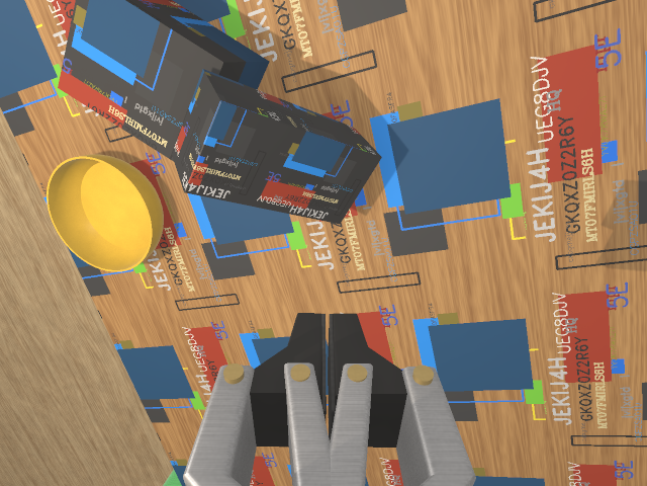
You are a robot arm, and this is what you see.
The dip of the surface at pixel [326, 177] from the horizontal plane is 43°.
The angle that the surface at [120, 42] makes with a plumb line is 90°.
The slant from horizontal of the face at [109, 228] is 0°.
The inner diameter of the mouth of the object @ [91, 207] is 3.8 in.
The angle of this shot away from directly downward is 27°.
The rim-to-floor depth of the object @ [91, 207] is 1.1 in.
